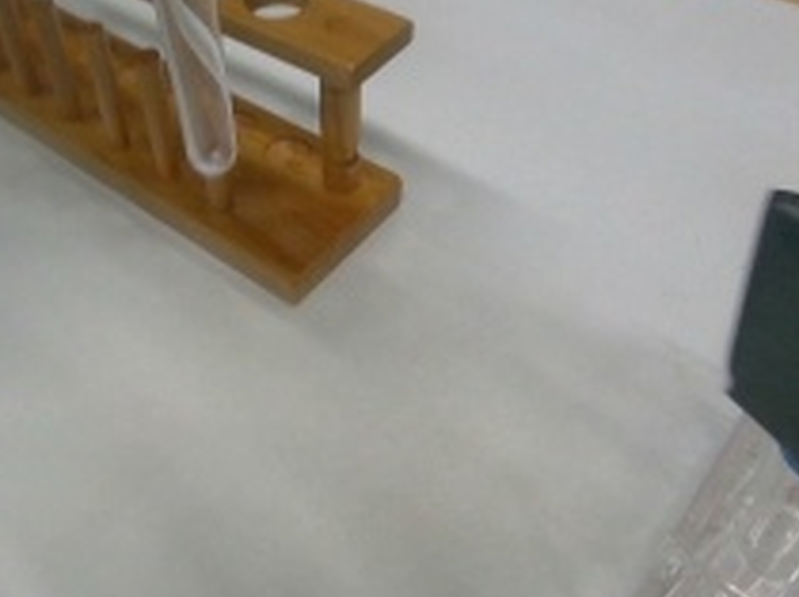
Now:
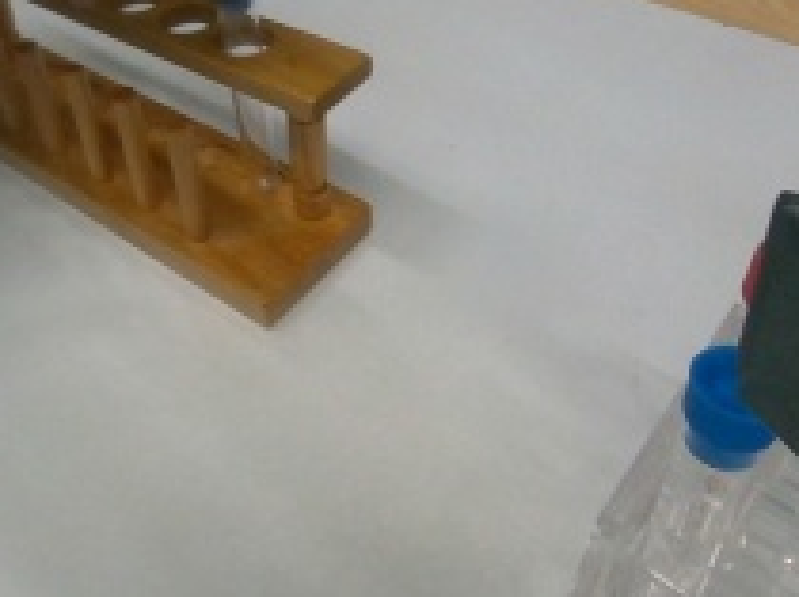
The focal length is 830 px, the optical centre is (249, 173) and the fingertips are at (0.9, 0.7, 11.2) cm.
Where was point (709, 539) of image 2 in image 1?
[794, 553]
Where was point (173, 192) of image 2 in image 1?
[194, 160]
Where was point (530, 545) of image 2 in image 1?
[573, 540]
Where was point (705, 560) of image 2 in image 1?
[787, 574]
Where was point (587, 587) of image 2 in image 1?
[651, 595]
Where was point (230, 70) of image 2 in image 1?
[259, 31]
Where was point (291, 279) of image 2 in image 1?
[318, 254]
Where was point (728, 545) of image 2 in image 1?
out of view
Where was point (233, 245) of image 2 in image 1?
[258, 217]
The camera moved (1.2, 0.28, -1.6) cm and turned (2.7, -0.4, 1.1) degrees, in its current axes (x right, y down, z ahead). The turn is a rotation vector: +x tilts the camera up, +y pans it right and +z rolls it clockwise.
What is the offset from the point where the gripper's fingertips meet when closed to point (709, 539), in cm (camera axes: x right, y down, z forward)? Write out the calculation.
In image 1: (794, 553)
Lens distortion: small
With the camera's turn undone = (794, 553) rotated by (-2.7, 0.4, -1.1) degrees = (823, 592)
Disparity in x = 823 − 709 = 114 px
Pixels from centre = 823 − 249 = 574 px
Depth = (focal length × move right − pixels from centre × move ahead) / disparity = (830 × 1.2 − 574 × (-1.6)) / 114 = (996 − (-918.4)) / 114 = 1914.4 / 114 = 16.8 cm
Right of the camera = (x − centre x) × depth / focal length = (709 − 249) × 16.8 / 830 = 9.3 cm
Down from the camera = (y − centre y) × depth / focal length = (539 − 173) × 16.8 / 830 = 7.4 cm
From the fingertips = (right, down, depth) − fingertips = (9.3, 7.4, 16.8) − (0.9, 0.7, 11.2) = (8.4, 6.7, 5.6) cm
Between the fingers? no
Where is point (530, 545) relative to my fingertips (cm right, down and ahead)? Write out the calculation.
In image 1: (573, 540)
Lens distortion: small
With the camera's turn undone = (573, 540) rotated by (-2.7, 0.4, -1.1) degrees = (595, 582)
Disparity in x = 595 − 530 = 65 px
Pixels from centre = 595 − 249 = 346 px
Depth = (focal length × move right − pixels from centre × move ahead) / disparity = (830 × 1.2 − 346 × (-1.6)) / 65 = (996 − (-553.6)) / 65 = 1549.6 / 65 = 23.8 cm
Right of the camera = (x − centre x) × depth / focal length = (530 − 249) × 23.8 / 830 = 8.1 cm
Down from the camera = (y − centre y) × depth / focal length = (545 − 173) × 23.8 / 830 = 10.7 cm
From the fingertips = (right, down, depth) − fingertips = (8.1, 10.7, 23.8) − (0.9, 0.7, 11.2) = (7.2, 10.0, 12.6) cm
Between the fingers? no
